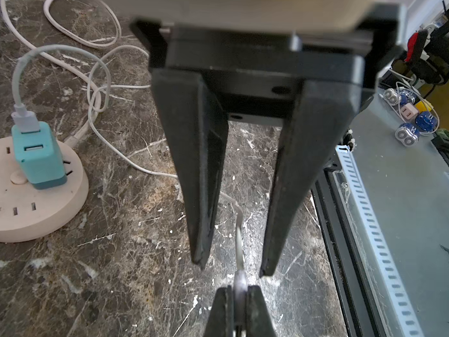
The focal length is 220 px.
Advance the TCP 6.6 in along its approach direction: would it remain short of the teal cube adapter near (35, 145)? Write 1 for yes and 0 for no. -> 0
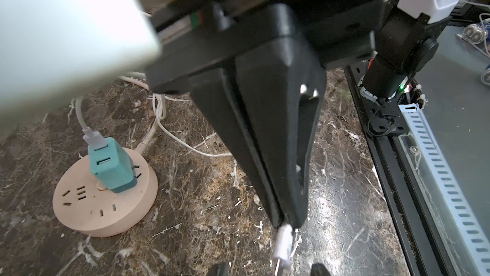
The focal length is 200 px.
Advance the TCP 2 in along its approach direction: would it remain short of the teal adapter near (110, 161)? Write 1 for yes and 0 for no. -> 1
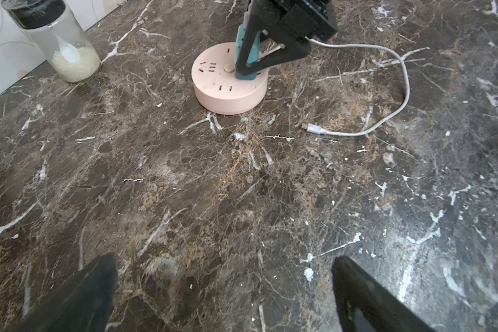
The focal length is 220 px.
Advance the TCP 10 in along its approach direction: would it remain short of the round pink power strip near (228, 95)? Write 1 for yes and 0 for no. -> 0
